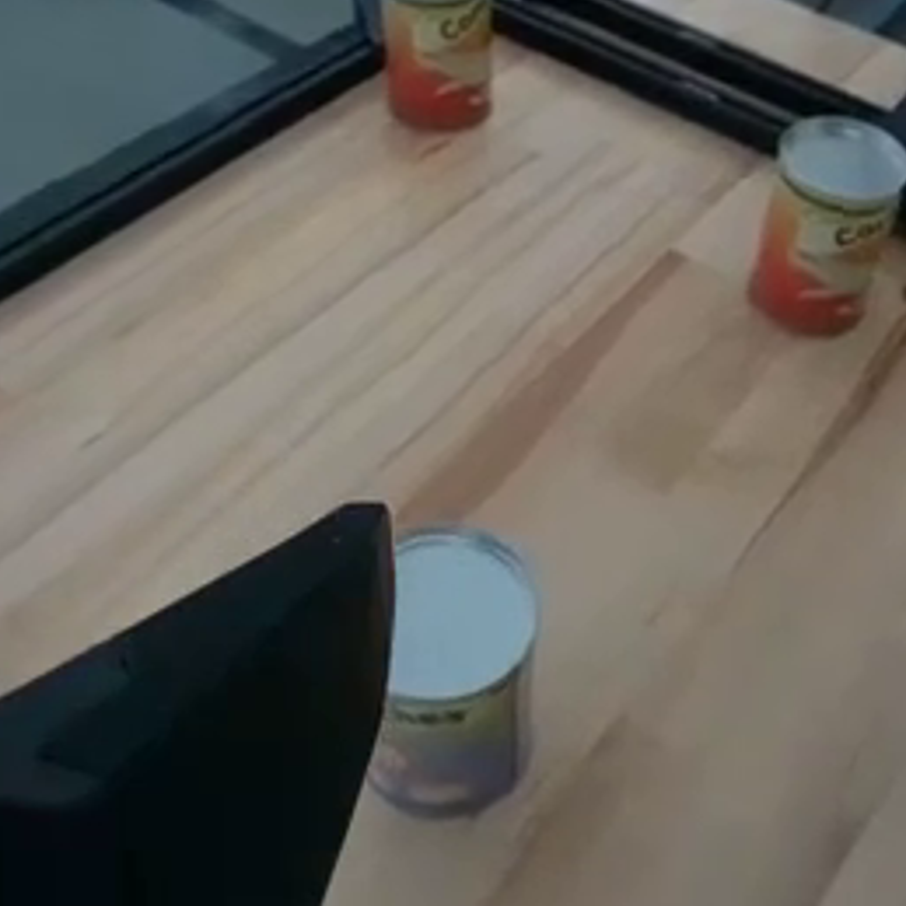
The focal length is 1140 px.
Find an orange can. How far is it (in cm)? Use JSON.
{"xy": [834, 208], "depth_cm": 57.1}
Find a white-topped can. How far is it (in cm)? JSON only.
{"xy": [466, 610], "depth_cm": 38.5}
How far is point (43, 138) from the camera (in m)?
2.191
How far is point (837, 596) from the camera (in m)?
0.519
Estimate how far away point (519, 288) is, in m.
0.638
